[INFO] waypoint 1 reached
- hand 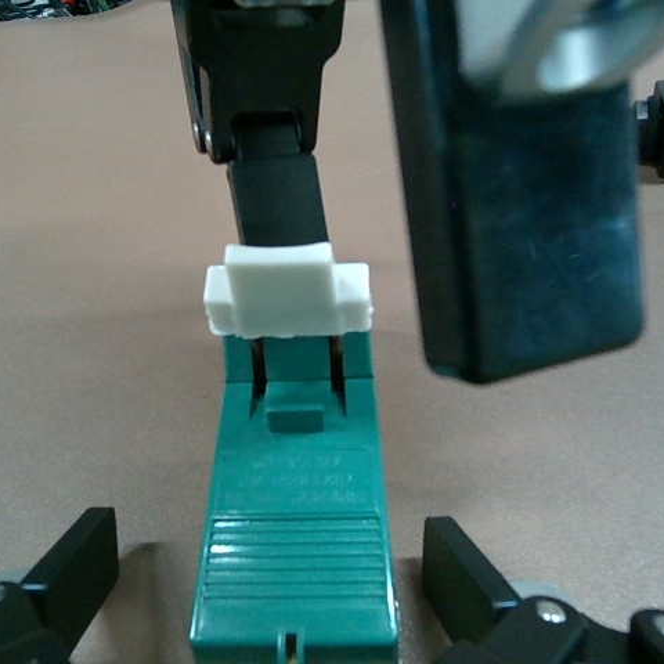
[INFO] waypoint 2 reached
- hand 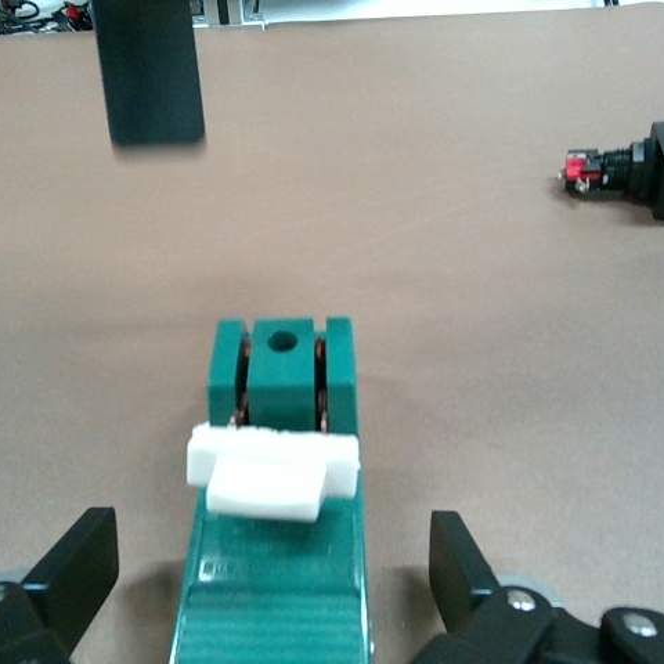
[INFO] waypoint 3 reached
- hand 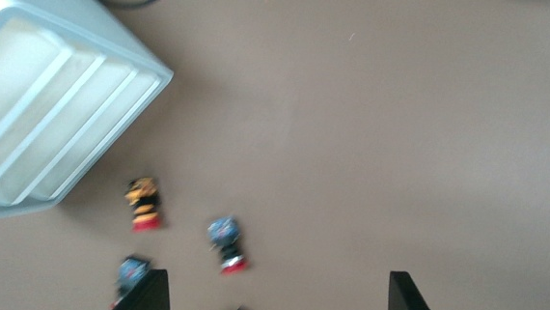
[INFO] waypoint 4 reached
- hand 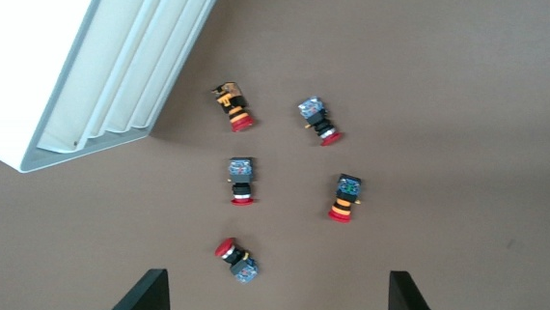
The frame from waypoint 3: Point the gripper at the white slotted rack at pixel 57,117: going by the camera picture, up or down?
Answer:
Up
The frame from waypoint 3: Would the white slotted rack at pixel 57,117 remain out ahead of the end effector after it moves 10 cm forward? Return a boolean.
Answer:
True
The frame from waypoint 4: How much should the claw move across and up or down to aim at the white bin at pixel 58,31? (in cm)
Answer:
Left by 20.8 cm, up by 15.4 cm
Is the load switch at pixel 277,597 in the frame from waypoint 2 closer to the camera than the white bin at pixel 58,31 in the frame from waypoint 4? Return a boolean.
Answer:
True
